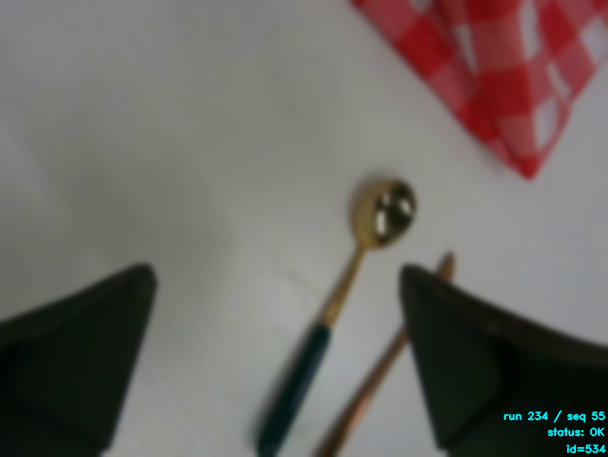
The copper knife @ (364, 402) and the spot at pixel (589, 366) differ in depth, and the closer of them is the spot at pixel (589, 366).
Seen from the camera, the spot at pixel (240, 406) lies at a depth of 23.9 cm.
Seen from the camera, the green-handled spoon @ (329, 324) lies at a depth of 25.7 cm.
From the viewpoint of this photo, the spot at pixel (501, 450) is 8.1 cm away.
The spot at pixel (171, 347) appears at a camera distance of 22.5 cm.
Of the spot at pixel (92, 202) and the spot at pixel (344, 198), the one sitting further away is the spot at pixel (344, 198).
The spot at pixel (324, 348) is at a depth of 25.0 cm.
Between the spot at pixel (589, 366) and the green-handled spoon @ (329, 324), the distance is 20.5 cm.
